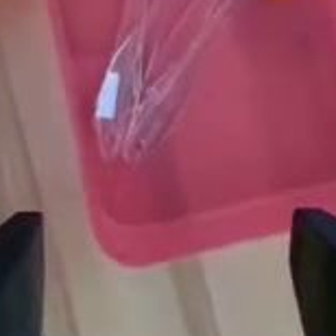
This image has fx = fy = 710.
Operator: Is the spot at pixel (145, 256) less than 800 millimeters away from where the picture was taken?
Robot: Yes.
Operator: How far away from the viewer does the spot at pixel (108, 304) sit?
Robot: Approximately 373 millimeters.
Operator: Depth reading at the spot at pixel (149, 289)?
Robot: Approximately 377 millimeters.
